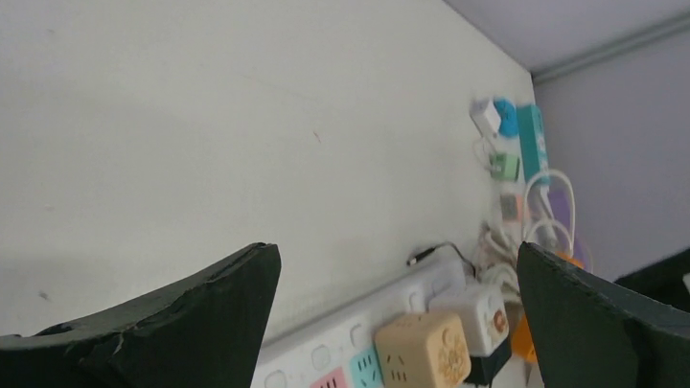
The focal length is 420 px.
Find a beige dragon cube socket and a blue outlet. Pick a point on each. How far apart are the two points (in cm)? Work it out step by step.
Beige dragon cube socket: at (420, 343), depth ~ 34.9 cm
Blue outlet: at (367, 374), depth ~ 37.0 cm
Difference in the image plane ~ 5.6 cm
Depth difference = 37.0 - 34.9 = 2.1 cm
Distance = sqrt(difference in the image plane**2 + depth difference**2) = sqrt(5.6**2 + 2.1**2) = 6.0 cm
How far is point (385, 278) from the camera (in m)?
0.439
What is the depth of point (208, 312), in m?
0.101
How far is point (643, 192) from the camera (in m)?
0.801
